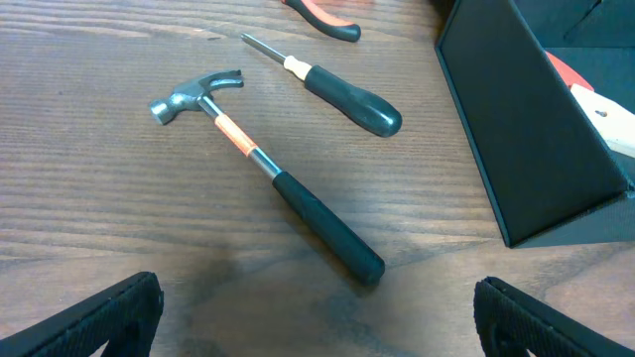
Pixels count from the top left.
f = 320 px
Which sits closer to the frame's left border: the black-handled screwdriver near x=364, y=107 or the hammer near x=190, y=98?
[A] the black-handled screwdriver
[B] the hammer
[B] the hammer
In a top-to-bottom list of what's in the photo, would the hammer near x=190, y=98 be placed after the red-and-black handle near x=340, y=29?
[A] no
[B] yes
[B] yes
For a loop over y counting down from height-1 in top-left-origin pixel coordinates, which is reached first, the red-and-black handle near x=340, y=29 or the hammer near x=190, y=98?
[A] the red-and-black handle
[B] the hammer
[B] the hammer
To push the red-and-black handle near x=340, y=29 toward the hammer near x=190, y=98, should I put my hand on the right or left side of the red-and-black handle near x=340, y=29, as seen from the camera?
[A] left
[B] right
[B] right
